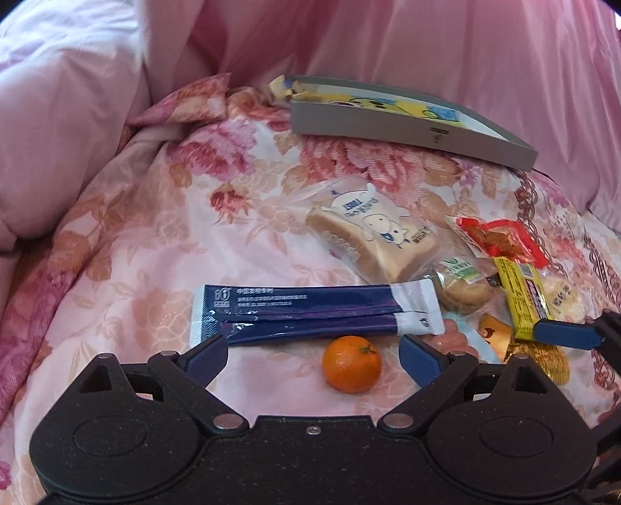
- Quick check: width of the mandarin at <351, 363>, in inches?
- 1.4 inches
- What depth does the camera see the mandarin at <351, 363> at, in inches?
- 6.1 inches
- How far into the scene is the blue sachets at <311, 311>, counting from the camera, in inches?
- 7.1 inches
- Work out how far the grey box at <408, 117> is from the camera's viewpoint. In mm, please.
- 262 millimeters
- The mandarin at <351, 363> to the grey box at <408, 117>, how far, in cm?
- 24.8 centimeters
